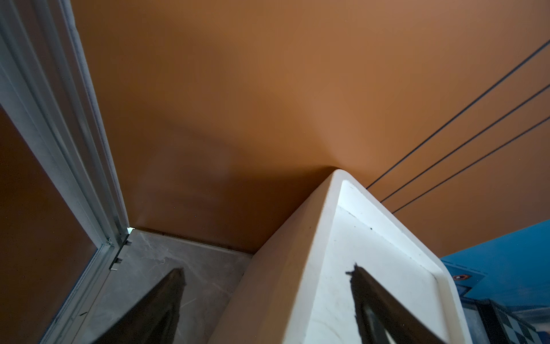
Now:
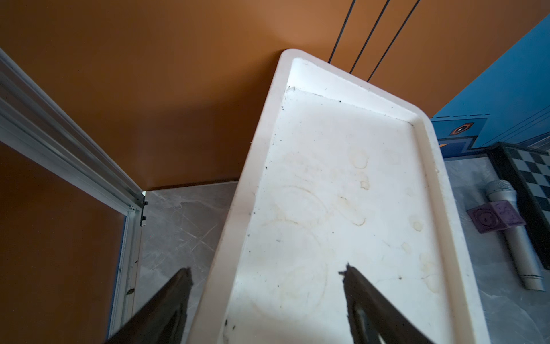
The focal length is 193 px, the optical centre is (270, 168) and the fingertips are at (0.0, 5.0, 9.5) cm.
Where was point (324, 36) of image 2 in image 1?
[370, 169]
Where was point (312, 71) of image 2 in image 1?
[355, 195]
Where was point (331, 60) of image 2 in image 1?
[368, 188]
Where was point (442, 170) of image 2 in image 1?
out of view
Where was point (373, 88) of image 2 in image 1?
[405, 231]
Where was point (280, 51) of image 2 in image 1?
[330, 168]
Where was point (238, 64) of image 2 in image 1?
[287, 162]
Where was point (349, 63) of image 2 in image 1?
[382, 195]
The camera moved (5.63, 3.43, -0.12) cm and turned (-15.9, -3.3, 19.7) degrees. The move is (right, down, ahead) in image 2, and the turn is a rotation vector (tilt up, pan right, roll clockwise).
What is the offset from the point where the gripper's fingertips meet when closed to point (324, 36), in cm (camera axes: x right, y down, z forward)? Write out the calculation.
Same point in image 1: (370, 169)
Lens distortion: small
Corrected for the turn = (370, 169) rotated by (15.9, 3.3, -19.7) degrees = (376, 74)
Parallax in x = 376 − 324 = 52 px
Pixels from centre = 376 − 270 = 106 px
Depth = (focal length × move right − pixels from centre × move ahead) ÷ parallax = (193 × 5.63 − 106 × (-0.12)) ÷ 52 = (1086.59 − (-12.72)) ÷ 52 = 1099.31 ÷ 52 = 21.1 cm
Right of the camera ≈ 6.0 cm
Down from the camera ≈ -13.5 cm
Offset = (right, down, depth) − fingertips = (6.0, -13.5, 21.1) − (0.0, 5.0, 9.5) = (6.0, -18.5, 11.6) cm
Would the fingertips close on that exact spot? no
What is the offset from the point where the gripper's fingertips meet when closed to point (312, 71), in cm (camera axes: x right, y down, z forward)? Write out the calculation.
Same point in image 1: (355, 195)
Lens distortion: small
Corrected for the turn = (355, 195) rotated by (15.9, 3.3, -19.7) degrees = (365, 108)
Parallax in x = 365 − 312 = 53 px
Pixels from centre = 365 − 270 = 95 px
Depth = (focal length × move right − pixels from centre × move ahead) ÷ parallax = (193 × 5.63 − 95 × (-0.12)) ÷ 53 = (1086.59 − (-11.4)) ÷ 53 = 1097.99 ÷ 53 = 20.7 cm
Right of the camera ≈ 4.5 cm
Down from the camera ≈ -9.8 cm
Offset = (right, down, depth) − fingertips = (4.5, -9.8, 20.7) − (0.0, 5.0, 9.5) = (4.5, -14.8, 11.2) cm
Would the fingertips close on that exact spot? no
